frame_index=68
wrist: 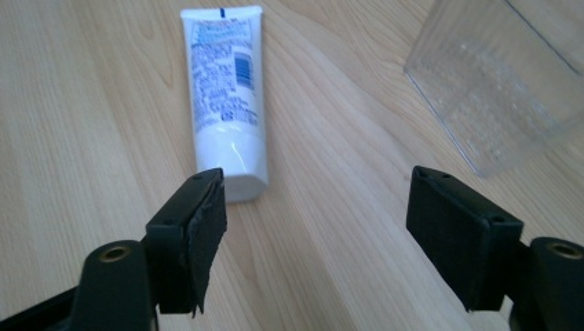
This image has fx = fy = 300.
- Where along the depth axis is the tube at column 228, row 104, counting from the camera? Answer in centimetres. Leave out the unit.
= 16.6
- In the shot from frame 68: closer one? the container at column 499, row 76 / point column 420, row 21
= container at column 499, row 76
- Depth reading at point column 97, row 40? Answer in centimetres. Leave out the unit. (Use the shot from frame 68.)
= 22.2
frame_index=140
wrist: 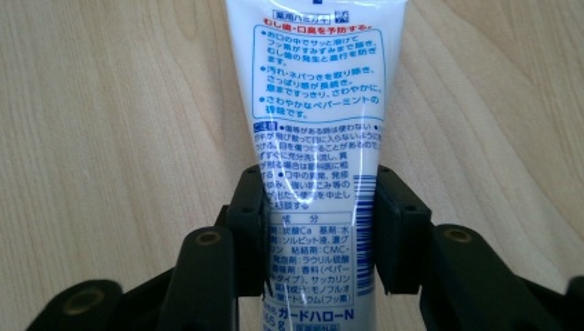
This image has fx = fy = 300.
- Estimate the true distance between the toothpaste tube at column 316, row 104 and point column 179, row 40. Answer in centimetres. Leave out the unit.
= 8.2
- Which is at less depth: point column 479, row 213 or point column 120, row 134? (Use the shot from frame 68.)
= point column 479, row 213
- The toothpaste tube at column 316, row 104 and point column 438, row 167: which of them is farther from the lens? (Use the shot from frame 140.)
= point column 438, row 167
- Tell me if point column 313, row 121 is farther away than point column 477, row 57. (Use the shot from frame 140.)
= nope
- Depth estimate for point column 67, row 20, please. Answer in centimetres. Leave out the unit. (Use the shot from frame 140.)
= 13.1
